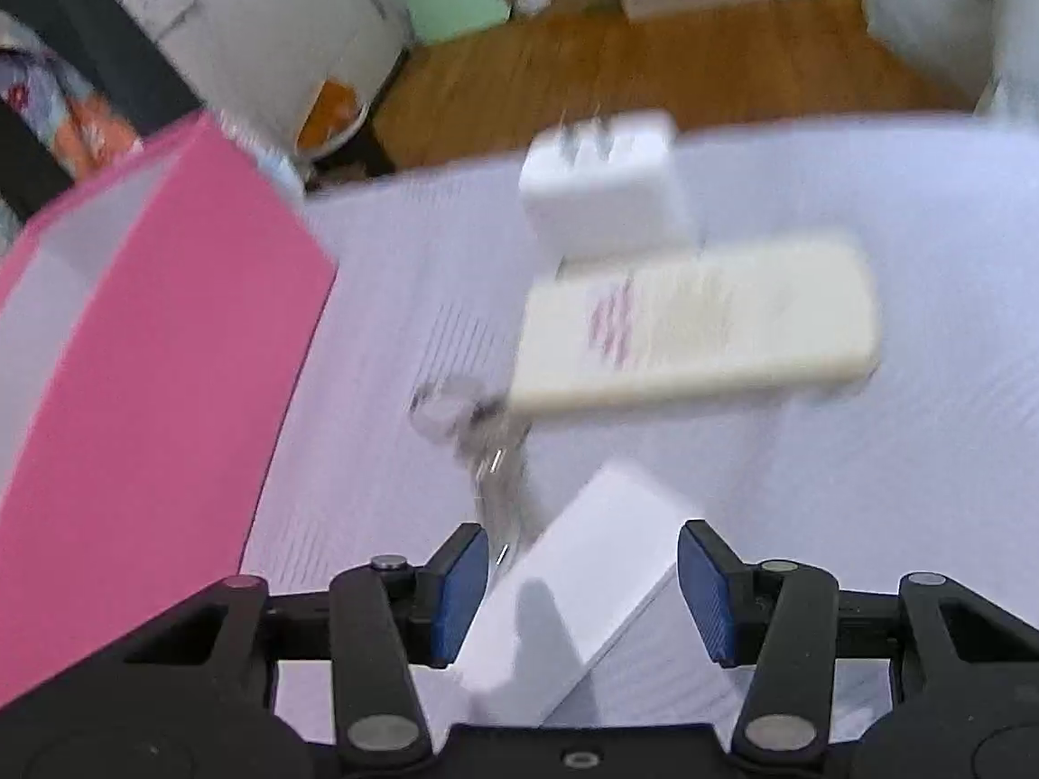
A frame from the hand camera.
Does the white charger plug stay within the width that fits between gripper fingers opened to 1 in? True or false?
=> false
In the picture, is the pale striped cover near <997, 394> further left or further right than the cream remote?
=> right
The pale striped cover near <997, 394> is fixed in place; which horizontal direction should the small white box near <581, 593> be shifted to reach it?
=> right
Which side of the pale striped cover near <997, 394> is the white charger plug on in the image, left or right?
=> left
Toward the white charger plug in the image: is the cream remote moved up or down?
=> up
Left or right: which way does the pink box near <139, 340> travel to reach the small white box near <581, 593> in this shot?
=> right
